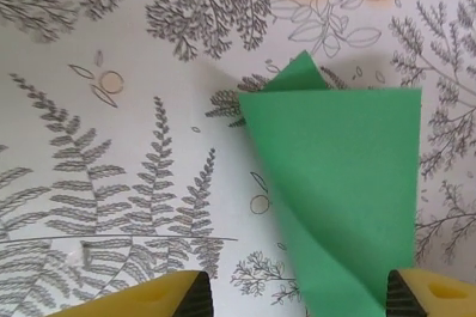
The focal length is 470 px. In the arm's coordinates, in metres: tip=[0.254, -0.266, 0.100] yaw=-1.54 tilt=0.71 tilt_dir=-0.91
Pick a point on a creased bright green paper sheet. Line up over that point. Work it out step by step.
Creased bright green paper sheet: pixel (339, 151)
Spot straight below the gripper: (159, 207)
Gap right in the picture ≈ 0.064 m
Gap up in the picture ≈ 0.017 m
Picture right, in the arm's axes = (cos(yaw), sin(yaw)) = (cos(-1.54), sin(-1.54)) = (0.031, -1.000)
Picture up, in the arm's axes = (-sin(yaw), cos(yaw)) = (1.000, 0.031)
Move = gap right × picture right + gap up × picture up = 0.064 × (0.031, -1.000) + 0.017 × (1.000, 0.031) = (0.019, -0.063) m
New position = tip + move = (0.254, -0.266) + (0.019, -0.063) = (0.273, -0.329) m
Distance to move = √(0.019² + (-0.063)²) = 0.066 m
Lined up already (within 0.02 m)? 0.066 ≥ 0.02, so no
